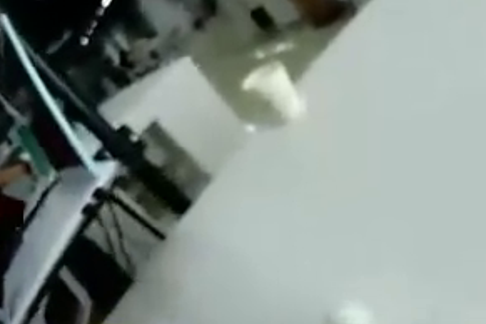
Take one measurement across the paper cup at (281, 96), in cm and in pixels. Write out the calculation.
True span ≈ 10.0 cm
Edge pixels: (254, 69), (299, 114)
Span in pixels = √((299 - 254)² + (114 - 69)²) = 64 px
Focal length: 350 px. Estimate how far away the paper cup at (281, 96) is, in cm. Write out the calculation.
Depth = focal length · true span / span in pixels = 350 · 10.0 / 64 = 54.7 cm
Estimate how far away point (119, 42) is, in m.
4.116
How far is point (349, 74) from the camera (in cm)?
54.8
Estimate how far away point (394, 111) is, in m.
0.410
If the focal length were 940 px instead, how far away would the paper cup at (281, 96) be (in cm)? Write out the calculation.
Depth = focal length · true span / span in pixels = 940 · 10.0 / 64 = 146.9 cm
